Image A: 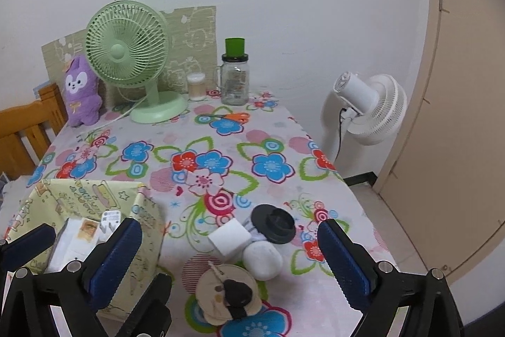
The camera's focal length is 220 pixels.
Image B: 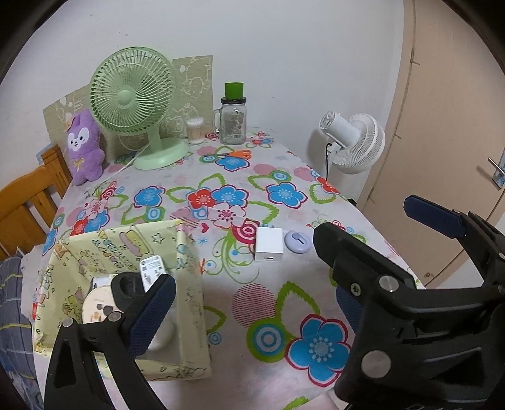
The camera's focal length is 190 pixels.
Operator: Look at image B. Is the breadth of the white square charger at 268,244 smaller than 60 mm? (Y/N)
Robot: Y
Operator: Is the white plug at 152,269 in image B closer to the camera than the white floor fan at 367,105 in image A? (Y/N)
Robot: Y
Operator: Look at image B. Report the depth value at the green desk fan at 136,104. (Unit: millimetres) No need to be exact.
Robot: 290
